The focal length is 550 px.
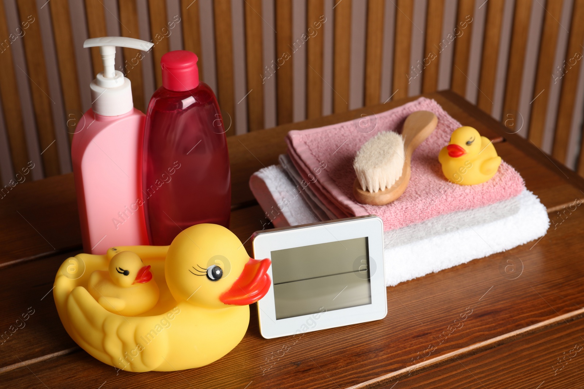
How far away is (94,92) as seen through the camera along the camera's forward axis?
0.56 m

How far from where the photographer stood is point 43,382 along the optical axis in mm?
516

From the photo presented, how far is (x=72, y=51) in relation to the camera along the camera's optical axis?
53.0 inches

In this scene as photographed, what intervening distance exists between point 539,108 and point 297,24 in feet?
2.68

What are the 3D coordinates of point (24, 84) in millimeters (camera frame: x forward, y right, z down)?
(1408, -690, -284)

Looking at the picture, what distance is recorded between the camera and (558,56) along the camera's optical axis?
1646 mm

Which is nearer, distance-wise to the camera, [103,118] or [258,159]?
[103,118]

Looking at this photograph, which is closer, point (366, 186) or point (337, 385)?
point (337, 385)

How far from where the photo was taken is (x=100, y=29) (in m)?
1.33

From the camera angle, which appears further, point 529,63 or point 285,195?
point 529,63

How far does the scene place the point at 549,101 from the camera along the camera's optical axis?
67.7 inches

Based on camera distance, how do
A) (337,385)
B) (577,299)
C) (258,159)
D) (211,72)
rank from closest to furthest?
(337,385) < (577,299) < (258,159) < (211,72)

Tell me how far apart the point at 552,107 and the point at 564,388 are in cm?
144

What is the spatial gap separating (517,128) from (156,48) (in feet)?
4.01

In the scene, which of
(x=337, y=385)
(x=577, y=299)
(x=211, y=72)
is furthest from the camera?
(x=211, y=72)

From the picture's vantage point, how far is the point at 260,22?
143 centimetres

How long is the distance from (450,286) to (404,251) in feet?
0.24

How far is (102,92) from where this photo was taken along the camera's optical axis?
0.55 m

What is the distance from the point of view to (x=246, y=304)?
482 millimetres

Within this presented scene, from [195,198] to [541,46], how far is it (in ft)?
4.51

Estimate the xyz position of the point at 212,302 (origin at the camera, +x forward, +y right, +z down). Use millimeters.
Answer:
(485, -70, 96)

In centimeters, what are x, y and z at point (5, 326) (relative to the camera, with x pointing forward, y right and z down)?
(58, -30, 14)

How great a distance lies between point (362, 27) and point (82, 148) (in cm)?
114
